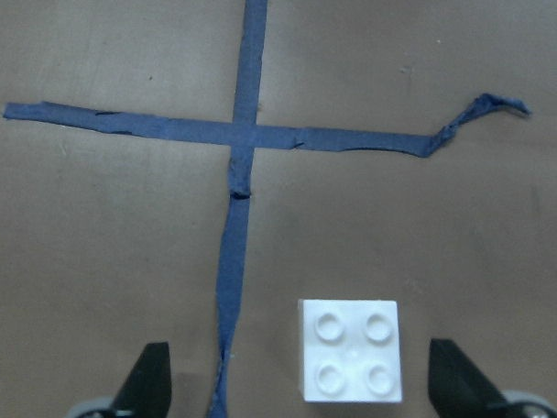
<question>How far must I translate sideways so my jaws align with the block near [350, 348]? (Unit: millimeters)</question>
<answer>16 right</answer>
